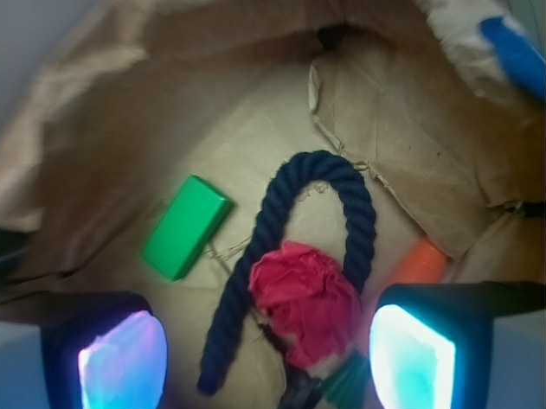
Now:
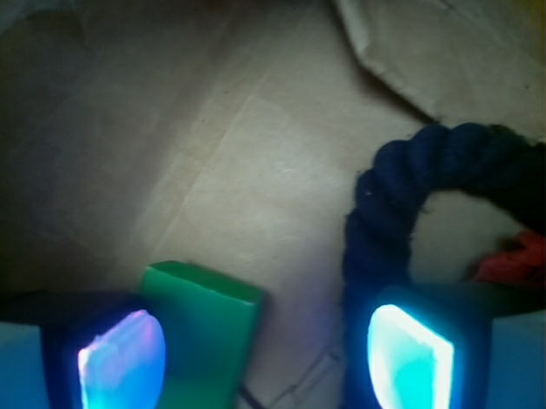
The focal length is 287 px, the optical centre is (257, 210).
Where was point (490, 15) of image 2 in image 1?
[408, 102]
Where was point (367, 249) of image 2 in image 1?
[281, 197]
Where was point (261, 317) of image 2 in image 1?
[229, 214]
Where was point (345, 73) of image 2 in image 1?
[310, 114]
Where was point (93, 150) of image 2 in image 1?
[180, 116]
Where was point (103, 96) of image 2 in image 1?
[191, 94]
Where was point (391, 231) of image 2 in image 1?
[293, 192]
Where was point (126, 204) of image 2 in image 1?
[186, 145]
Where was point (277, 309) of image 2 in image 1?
[237, 213]
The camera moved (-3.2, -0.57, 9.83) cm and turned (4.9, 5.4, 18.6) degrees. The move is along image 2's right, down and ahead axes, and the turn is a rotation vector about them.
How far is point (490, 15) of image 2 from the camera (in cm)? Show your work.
In image 1: (408, 102)
Lens distortion: too large to triangulate
Estimated depth ≈ 9.3 cm
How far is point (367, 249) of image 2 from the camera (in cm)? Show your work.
In image 1: (281, 197)
Lens distortion: small
Corrected for the turn = (281, 197) rotated by (-4.9, -5.4, -18.6) degrees = (253, 219)
Disparity in x = 253 − 367 = -114 px
Pixels from centre = 253 − 257 = -4 px
Depth = (focal length × move right − pixels from centre × move ahead) ÷ disparity = (287 × (-3.2) − (-4) × 9.83) ÷ (-114) = (-918.4 − (-39.32)) ÷ (-114) = -879.08 ÷ (-114) = 7.7 cm
